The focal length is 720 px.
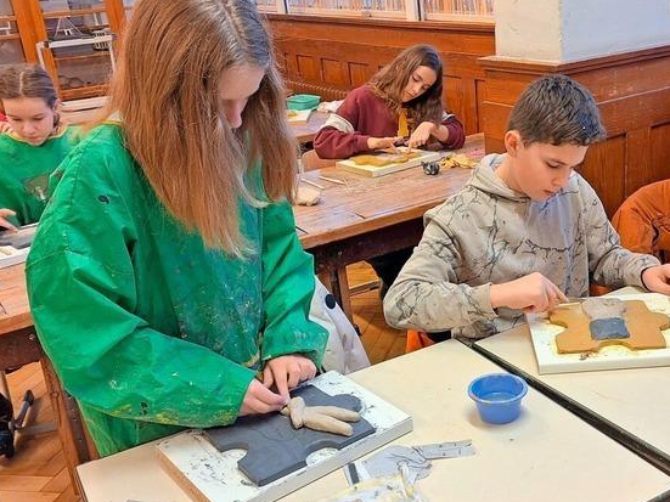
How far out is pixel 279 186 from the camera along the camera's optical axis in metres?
1.29

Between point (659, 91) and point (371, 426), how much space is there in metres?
1.74

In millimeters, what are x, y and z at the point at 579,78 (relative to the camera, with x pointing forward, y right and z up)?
(2127, 714, 504)

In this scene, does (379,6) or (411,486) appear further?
(379,6)

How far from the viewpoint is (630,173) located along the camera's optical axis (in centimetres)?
239

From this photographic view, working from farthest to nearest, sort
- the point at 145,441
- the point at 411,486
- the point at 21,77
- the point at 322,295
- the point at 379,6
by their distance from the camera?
the point at 379,6
the point at 21,77
the point at 322,295
the point at 145,441
the point at 411,486

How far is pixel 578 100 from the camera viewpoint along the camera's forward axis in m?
1.51

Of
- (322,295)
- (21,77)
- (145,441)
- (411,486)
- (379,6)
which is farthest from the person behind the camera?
(379,6)

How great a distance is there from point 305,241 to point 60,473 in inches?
47.6

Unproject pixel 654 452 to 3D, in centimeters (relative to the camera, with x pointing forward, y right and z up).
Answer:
(107, 47, -30)

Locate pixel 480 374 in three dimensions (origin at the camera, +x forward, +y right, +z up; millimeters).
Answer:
(1335, 268, -228)

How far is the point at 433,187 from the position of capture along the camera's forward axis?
239cm

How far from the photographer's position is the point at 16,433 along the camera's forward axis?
2.66 meters

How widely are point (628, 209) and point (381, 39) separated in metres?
2.25

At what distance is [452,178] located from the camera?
248 cm

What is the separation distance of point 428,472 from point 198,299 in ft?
1.46

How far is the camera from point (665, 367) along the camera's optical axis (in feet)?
4.24

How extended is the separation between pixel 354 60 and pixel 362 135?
1.71 m

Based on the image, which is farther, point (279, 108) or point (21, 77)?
point (21, 77)

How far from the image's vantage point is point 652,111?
2348mm

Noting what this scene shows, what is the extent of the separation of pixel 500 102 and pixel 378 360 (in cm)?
114

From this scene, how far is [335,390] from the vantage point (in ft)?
4.06
